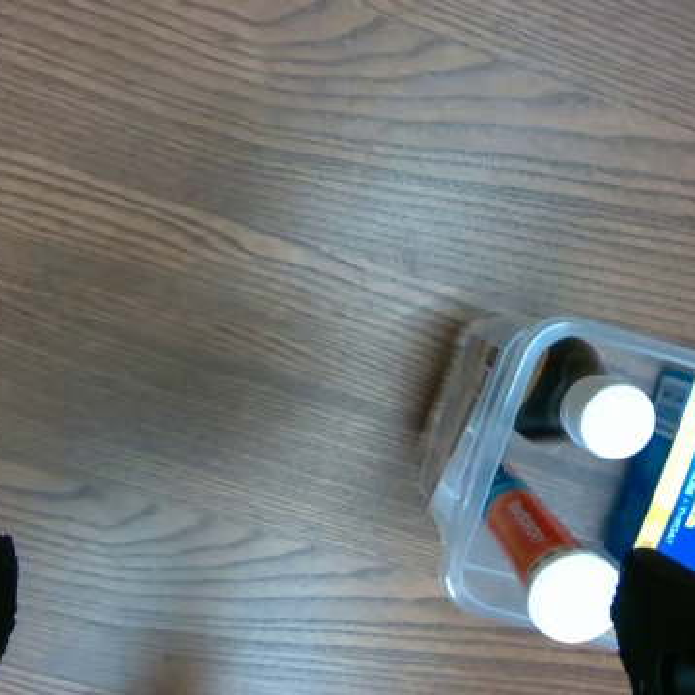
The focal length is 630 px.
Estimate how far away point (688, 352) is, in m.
0.274
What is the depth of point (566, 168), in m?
0.335
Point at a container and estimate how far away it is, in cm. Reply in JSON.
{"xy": [574, 481], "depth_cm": 36.6}
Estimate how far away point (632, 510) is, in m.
0.347
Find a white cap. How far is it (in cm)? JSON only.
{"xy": [605, 406], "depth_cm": 23.6}
